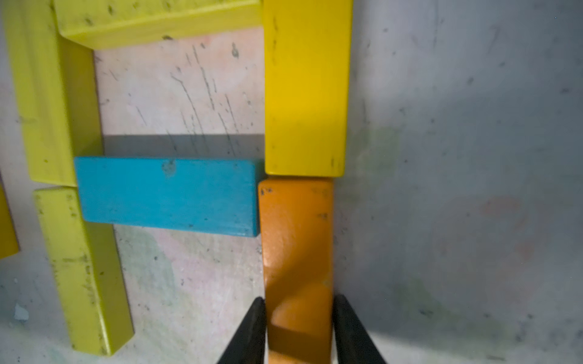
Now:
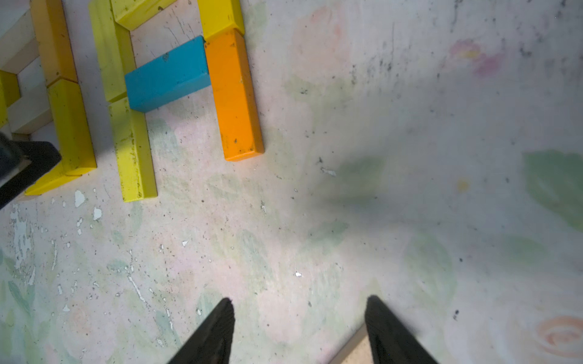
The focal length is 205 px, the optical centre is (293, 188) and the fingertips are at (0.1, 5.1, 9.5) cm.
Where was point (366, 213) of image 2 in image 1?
out of view
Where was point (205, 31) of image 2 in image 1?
[272, 162]
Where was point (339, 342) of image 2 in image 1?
out of view
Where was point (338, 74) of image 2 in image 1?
[497, 315]
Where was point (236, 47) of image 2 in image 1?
[329, 221]
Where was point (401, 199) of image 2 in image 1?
out of view
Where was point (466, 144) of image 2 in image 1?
out of view
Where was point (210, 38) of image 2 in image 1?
[278, 181]
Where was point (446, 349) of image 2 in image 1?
out of view
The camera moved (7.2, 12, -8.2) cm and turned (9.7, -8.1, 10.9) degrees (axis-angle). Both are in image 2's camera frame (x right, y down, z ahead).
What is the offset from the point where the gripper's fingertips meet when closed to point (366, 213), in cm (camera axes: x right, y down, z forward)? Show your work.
In image 1: out of view, so can't triangulate
Estimated depth ≈ 14.4 cm
Right of the camera = (x − centre x) × depth ÷ focal length = (366 − 293) × 14.4 ÷ 205 = 5.1 cm
Down from the camera = (y − centre y) × depth ÷ focal length = (213 − 188) × 14.4 ÷ 205 = 1.8 cm
Offset = (right, down, depth) − fingertips = (5.1, 1.8, 14.4) − (0.1, 5.1, 9.5) = (5.0, -3.3, 4.9) cm
Between the fingers? no
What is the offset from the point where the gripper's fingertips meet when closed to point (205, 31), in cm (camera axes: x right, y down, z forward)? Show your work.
In image 1: (272, 162)
Lens distortion: small
Without the rotation = (272, 162) rotated by (-9.7, 8.1, -10.9) degrees = (300, 198)
Parallax in y = 198 − 31 = 167 px
Pixels from centre = 198 − 188 = 10 px
Depth = (focal length × move down − pixels from centre × move ahead) ÷ parallax = (205 × 12 − 10 × (-8.2)) ÷ 167 = (2460 − (-82)) ÷ 167 = 2542 ÷ 167 = 15.2 cm
Right of the camera ≈ -6.6 cm
Down from the camera ≈ -10.9 cm
Offset = (right, down, depth) − fingertips = (-6.6, -10.9, 15.2) − (0.1, 5.1, 9.5) = (-6.7, -16.0, 5.7) cm
Between the fingers? no
